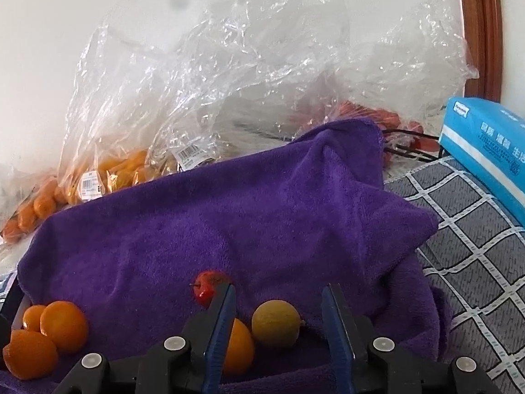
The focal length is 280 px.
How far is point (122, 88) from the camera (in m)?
0.292
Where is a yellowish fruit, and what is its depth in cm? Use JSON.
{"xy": [274, 321], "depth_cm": 13.5}
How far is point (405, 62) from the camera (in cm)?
29.7
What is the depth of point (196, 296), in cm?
16.7
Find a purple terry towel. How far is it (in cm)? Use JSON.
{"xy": [297, 218], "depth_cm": 22.6}
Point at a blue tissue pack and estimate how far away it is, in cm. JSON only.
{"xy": [478, 123], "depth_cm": 19.1}
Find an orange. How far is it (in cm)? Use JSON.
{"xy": [63, 323], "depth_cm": 14.1}
